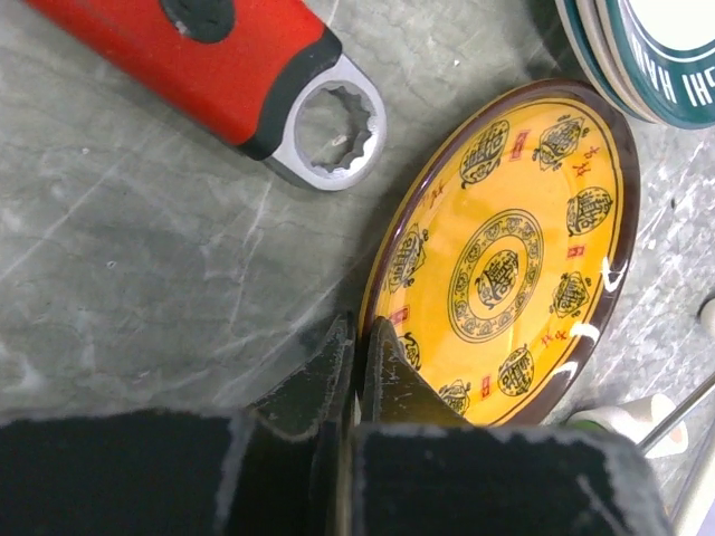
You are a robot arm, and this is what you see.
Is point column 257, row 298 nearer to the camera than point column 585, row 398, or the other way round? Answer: point column 257, row 298
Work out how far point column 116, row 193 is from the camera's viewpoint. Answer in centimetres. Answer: 10.7 cm
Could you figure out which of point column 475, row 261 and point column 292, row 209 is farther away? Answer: point column 475, row 261
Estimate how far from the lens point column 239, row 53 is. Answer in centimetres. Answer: 9.6 cm
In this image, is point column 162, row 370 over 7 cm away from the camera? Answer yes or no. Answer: yes
